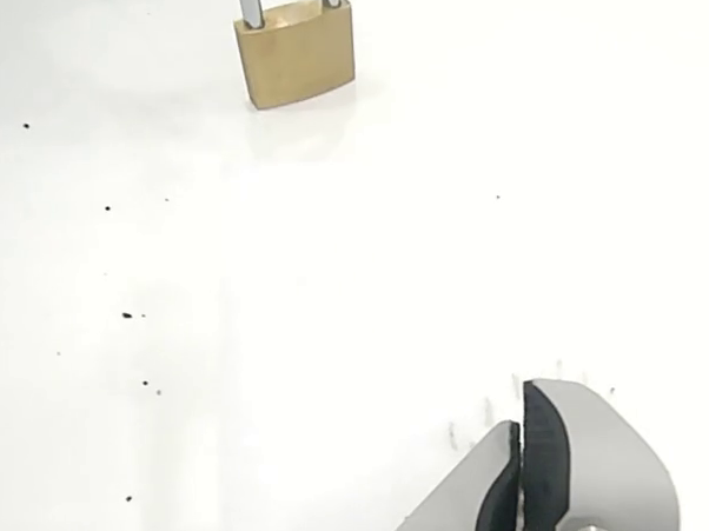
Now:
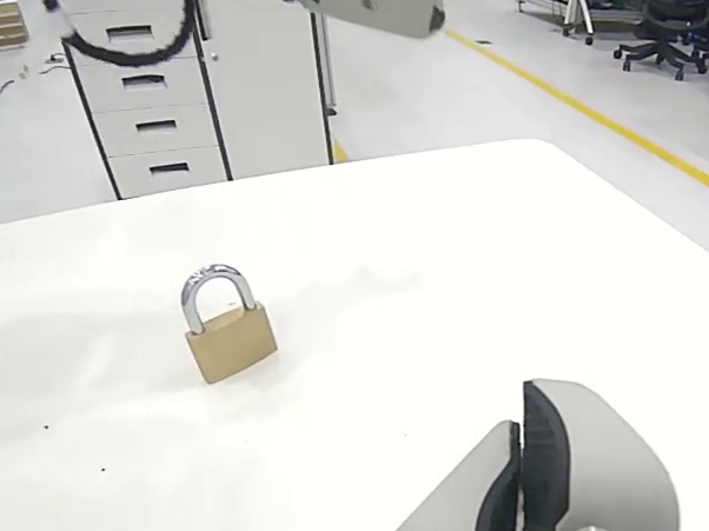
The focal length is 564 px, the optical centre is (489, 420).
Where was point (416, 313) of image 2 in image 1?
[550, 72]
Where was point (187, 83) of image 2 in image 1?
out of view
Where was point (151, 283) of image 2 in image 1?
out of view
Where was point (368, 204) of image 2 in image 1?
out of view
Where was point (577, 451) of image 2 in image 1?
moved
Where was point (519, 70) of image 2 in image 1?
out of view
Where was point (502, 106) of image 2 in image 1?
out of view
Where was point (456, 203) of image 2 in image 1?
out of view
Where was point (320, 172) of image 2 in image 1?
out of view
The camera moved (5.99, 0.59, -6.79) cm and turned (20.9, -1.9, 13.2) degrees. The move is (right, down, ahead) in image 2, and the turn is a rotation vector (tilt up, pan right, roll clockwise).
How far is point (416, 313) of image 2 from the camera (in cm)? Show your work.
In image 1: (550, 72)
Lens distortion: small
Corrected for the turn = (550, 72) rotated by (-20.9, 1.9, -13.2) degrees = (511, 305)
Parallax in x = 511 - 416 = 95 px
Pixels from centre = 511 - 489 = 22 px
Depth = (focal length * move right - pixels from centre * move ahead) / parallax = (564 * 5.99 - 22 * (-6.79)) / 95 = (3378.36 - (-149.38)) / 95 = 3527.74 / 95 = 37.1 cm
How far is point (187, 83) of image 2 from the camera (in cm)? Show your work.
In image 1: out of view, so can't triangulate
Depth ≈ 176.9 cm
